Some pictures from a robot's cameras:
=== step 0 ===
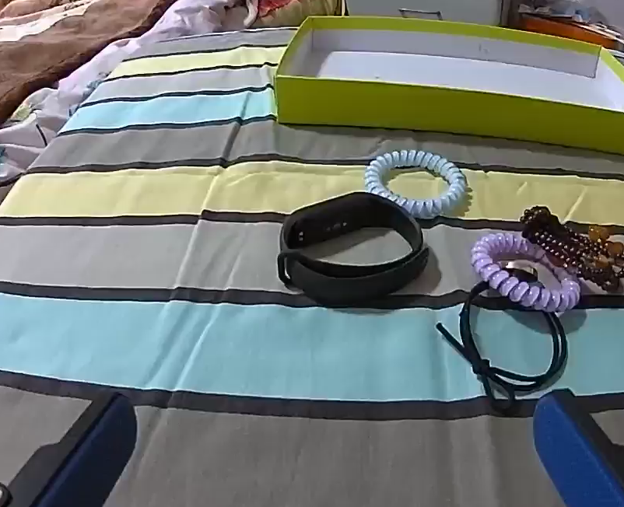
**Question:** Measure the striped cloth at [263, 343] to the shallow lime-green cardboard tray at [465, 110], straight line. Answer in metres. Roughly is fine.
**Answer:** A straight line from the striped cloth at [263, 343] to the shallow lime-green cardboard tray at [465, 110] would be 0.19 m long.

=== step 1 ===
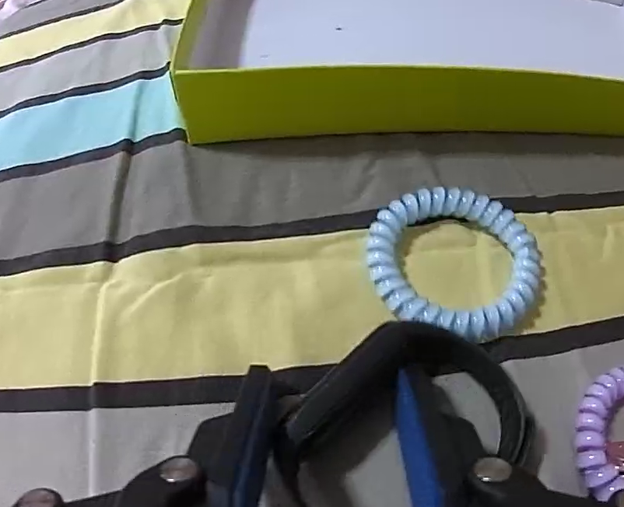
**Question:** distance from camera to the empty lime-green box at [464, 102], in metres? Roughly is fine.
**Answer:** The empty lime-green box at [464, 102] sits 0.16 m from the camera.

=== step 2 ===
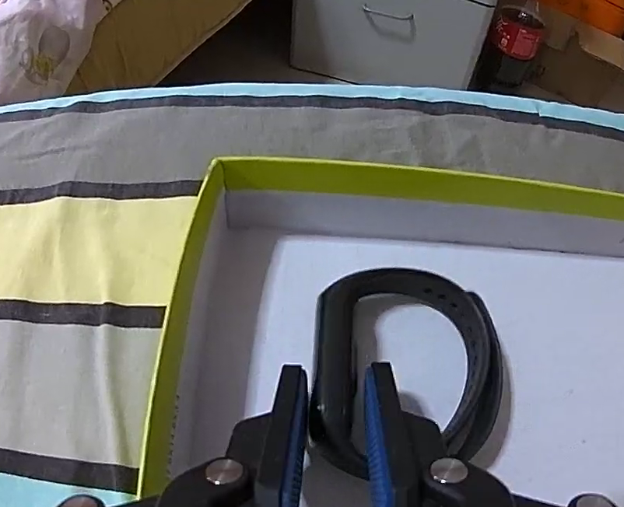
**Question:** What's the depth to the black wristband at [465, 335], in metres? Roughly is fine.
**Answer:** From where the picture was taken, the black wristband at [465, 335] is about 0.14 m away.

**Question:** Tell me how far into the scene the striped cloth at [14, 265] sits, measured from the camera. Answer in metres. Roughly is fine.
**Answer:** Looking through the camera, the striped cloth at [14, 265] is about 0.15 m away.

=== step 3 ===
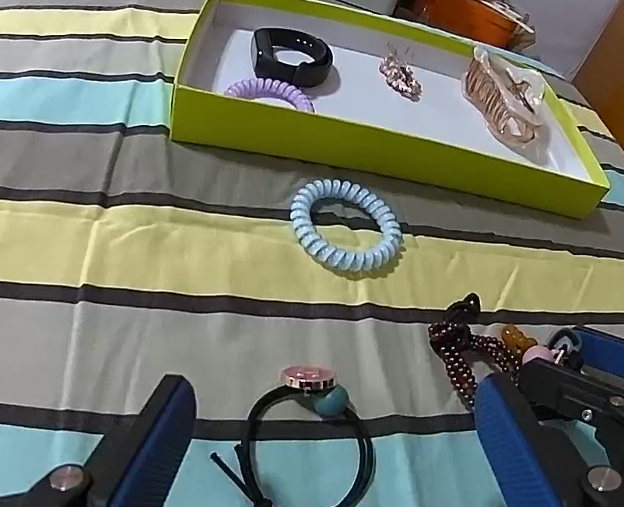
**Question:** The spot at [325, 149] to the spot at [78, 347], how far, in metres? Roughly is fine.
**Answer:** The distance of the spot at [325, 149] from the spot at [78, 347] is about 0.15 m.

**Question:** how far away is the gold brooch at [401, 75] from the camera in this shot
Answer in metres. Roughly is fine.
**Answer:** The gold brooch at [401, 75] is at a depth of 0.33 m.

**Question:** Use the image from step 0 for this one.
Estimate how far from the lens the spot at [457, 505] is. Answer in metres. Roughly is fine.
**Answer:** The spot at [457, 505] lies at roughly 0.13 m from the camera.

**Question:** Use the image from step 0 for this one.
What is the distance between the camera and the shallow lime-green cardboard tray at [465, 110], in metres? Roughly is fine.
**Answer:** By my estimate, the shallow lime-green cardboard tray at [465, 110] is 0.28 m from the camera.

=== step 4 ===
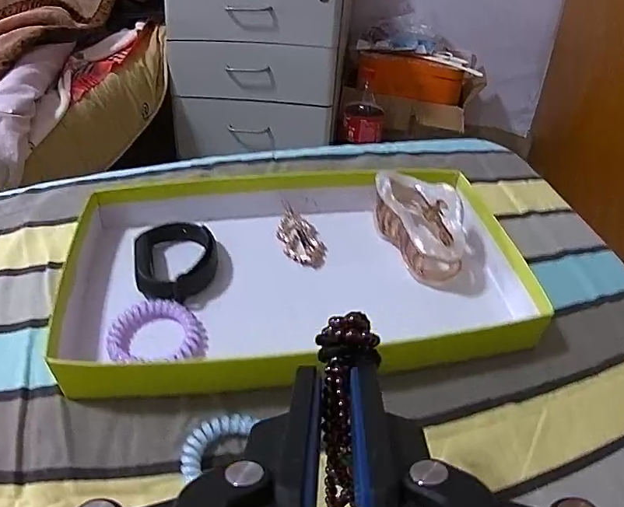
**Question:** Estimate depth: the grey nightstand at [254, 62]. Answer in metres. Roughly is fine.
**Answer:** In this image, the depth of the grey nightstand at [254, 62] is roughly 0.97 m.

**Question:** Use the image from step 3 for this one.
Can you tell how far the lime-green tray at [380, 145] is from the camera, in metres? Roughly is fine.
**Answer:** The lime-green tray at [380, 145] has a depth from the camera of 0.24 m.

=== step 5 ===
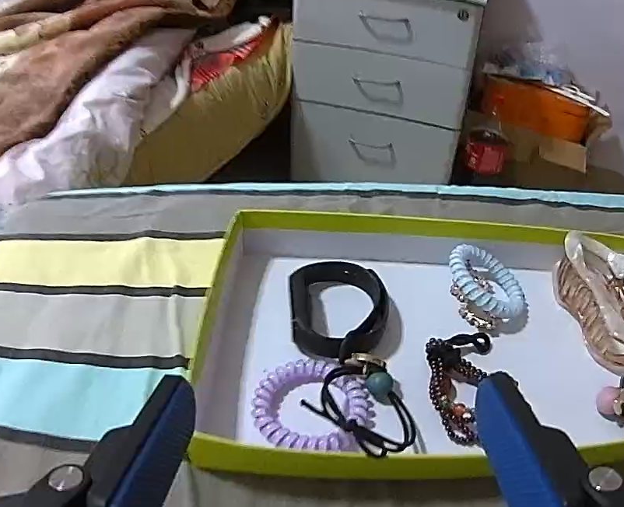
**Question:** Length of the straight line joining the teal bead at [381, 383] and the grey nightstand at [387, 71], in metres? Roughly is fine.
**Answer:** The real-world distance between the teal bead at [381, 383] and the grey nightstand at [387, 71] is approximately 0.84 m.

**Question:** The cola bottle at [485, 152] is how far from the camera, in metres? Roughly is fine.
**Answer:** The depth at the cola bottle at [485, 152] is 1.05 m.

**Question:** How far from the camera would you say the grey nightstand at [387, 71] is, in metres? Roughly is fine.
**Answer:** Relative to the camera, the grey nightstand at [387, 71] sits at a depth of 0.93 m.

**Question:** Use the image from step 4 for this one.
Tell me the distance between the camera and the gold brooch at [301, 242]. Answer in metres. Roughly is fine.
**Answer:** The picture puts the gold brooch at [301, 242] at a depth of 0.32 m.

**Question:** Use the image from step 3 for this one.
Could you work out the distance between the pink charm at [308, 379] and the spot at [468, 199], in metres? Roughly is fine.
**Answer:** Measured point to point, the pink charm at [308, 379] and the spot at [468, 199] are 0.16 m apart.

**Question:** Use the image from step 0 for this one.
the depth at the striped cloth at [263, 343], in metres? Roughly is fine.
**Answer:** The distance from the camera to the striped cloth at [263, 343] is 0.18 m.

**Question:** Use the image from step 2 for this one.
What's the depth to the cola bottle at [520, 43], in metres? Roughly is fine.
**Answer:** The z-distance from the camera to the cola bottle at [520, 43] is 0.84 m.

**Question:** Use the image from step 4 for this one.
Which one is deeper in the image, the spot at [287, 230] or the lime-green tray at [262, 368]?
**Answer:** Out of the lime-green tray at [262, 368] and the spot at [287, 230], the one further from the camera is the spot at [287, 230].

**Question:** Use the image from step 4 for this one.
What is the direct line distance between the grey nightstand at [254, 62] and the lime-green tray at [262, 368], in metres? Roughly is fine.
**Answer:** As the crow flies, the grey nightstand at [254, 62] to the lime-green tray at [262, 368] is 0.89 m.

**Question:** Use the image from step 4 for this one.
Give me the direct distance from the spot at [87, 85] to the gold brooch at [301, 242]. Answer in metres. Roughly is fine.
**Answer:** The gold brooch at [301, 242] lies at a distance from the spot at [87, 85] of about 0.72 m.

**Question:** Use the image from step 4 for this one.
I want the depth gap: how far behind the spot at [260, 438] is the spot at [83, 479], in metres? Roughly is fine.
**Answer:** The offset in depth of the spot at [83, 479] relative to the spot at [260, 438] is 0.10 m.

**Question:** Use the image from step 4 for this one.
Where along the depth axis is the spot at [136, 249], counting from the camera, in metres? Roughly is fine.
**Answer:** The range from the camera to the spot at [136, 249] is 0.29 m.

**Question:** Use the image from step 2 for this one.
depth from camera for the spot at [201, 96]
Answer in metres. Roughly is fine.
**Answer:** The distance from the camera to the spot at [201, 96] is 0.20 m.

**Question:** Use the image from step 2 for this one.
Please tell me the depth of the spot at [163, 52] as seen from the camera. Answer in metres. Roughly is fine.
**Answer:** The spot at [163, 52] has a depth from the camera of 0.60 m.

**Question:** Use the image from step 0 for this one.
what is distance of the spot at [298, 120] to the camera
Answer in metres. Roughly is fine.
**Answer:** The camera sees the spot at [298, 120] at a depth of 0.30 m.

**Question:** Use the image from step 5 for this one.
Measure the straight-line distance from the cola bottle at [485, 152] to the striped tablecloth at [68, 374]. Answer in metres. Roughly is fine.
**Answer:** The distance of the cola bottle at [485, 152] from the striped tablecloth at [68, 374] is about 1.02 m.

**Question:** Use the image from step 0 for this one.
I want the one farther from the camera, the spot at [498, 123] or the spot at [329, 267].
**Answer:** As for the spot at [498, 123] and the spot at [329, 267], the farther away is the spot at [498, 123].

